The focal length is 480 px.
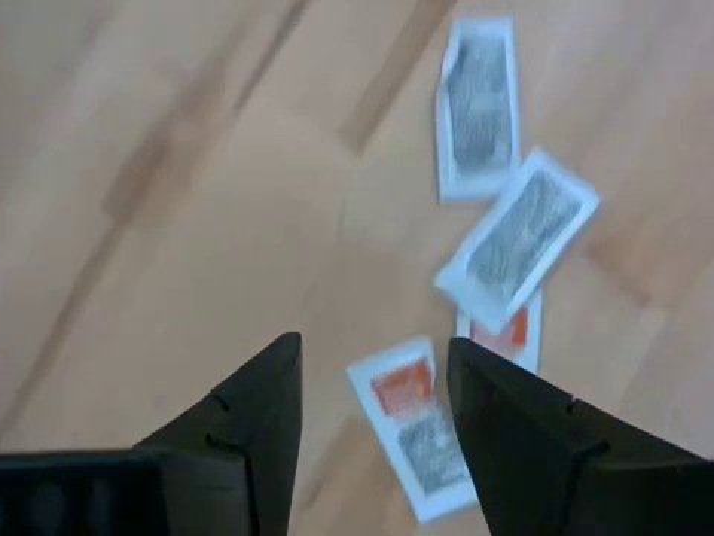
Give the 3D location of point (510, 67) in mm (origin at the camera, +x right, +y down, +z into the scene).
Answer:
(55, -72, 175)

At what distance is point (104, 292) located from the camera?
16.0cm

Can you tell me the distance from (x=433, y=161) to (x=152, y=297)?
0.11 meters

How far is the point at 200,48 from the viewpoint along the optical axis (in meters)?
0.16

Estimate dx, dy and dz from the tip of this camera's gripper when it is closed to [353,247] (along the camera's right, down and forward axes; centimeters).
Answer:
(-0.7, -2.7, 6.1)

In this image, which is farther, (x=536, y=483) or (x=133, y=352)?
(x=133, y=352)

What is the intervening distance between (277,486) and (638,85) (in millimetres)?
189

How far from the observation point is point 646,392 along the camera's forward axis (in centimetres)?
18.5

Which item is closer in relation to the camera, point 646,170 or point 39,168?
point 39,168

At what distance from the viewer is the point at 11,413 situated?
0.514ft

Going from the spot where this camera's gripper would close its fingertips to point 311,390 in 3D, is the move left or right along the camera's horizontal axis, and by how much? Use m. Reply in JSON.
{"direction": "left", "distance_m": 0.022}

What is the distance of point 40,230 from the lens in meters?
0.16

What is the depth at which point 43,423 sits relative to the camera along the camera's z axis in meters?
0.16

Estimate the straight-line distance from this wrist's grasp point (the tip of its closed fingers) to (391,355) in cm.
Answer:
6.3

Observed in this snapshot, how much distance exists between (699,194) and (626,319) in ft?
0.18

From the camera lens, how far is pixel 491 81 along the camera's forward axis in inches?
6.86

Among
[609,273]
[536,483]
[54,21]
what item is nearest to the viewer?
[536,483]

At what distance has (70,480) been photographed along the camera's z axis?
3.4 centimetres

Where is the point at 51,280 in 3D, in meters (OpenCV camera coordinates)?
(-0.104, 0.004, 0.158)

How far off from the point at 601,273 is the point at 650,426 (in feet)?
0.20

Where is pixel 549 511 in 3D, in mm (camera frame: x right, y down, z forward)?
(27, 34, 67)

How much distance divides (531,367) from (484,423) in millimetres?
100

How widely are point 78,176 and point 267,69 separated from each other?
7.4cm

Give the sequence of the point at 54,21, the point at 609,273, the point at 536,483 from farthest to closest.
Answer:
the point at 609,273 → the point at 54,21 → the point at 536,483

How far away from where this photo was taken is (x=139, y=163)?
16.1 centimetres

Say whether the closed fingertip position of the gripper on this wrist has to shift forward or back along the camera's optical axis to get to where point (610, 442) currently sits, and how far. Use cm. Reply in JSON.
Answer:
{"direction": "back", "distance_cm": 4.7}
